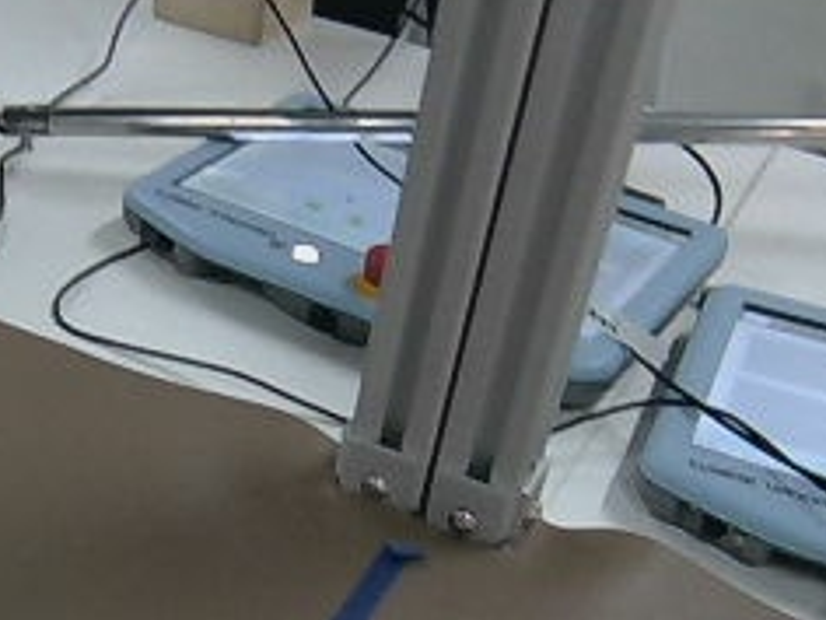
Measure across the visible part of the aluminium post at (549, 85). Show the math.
Actual span ≈ 6.3 cm
Edges: (431, 51), (643, 112)
Apparent span = √((643 - 431)² + (112 - 51)²) = 221 px
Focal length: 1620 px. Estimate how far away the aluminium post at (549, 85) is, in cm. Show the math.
Distance from the camera = focal length · actual span / apparent span = 1620 · 6.3 / 221 = 46.2 cm
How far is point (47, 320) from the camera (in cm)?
85.6
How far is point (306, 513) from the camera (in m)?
0.562
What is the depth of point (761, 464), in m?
0.748
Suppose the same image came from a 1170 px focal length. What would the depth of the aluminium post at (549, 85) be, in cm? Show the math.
Distance from the camera = focal length · actual span / apparent span = 1170 · 6.3 / 221 = 33.4 cm
